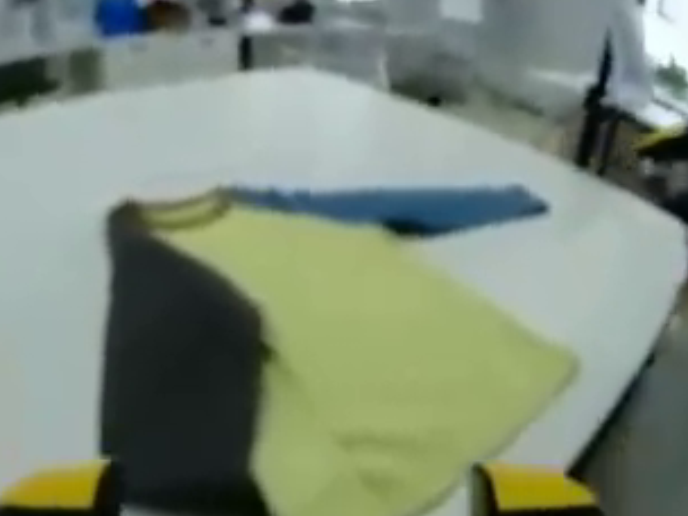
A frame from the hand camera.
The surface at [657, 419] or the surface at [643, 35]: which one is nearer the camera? surface at [657, 419]
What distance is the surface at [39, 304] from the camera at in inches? 14.6
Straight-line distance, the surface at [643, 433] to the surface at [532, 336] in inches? 5.5
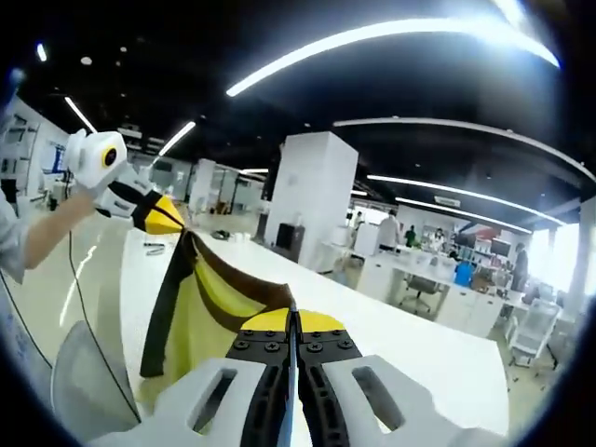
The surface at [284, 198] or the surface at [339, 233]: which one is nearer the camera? surface at [339, 233]
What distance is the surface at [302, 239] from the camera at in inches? 122.0
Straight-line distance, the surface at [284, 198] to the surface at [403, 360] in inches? 126.3
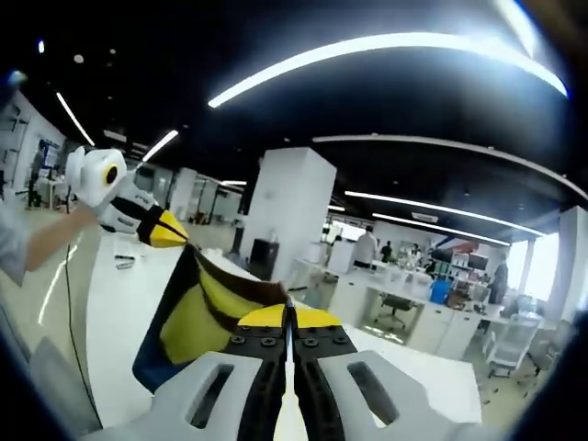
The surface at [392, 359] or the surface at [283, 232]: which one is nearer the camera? surface at [392, 359]
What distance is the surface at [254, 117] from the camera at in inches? 108.3
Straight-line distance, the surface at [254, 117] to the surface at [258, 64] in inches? 44.7
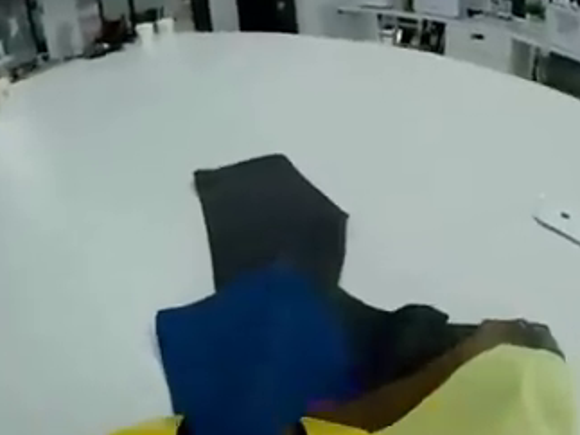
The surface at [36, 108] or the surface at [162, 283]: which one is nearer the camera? surface at [162, 283]
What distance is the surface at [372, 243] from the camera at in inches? 10.0
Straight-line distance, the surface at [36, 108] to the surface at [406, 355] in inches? 33.6
